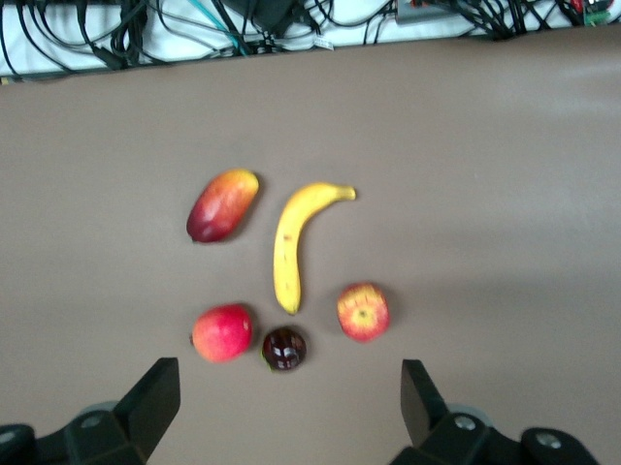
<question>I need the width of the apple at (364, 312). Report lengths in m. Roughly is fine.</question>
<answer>around 0.06m</answer>
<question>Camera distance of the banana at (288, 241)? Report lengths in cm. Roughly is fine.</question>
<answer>around 50cm</answer>
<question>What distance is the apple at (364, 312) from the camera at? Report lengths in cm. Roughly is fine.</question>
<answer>around 47cm</answer>
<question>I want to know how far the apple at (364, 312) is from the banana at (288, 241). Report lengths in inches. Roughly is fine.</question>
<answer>around 5in</answer>
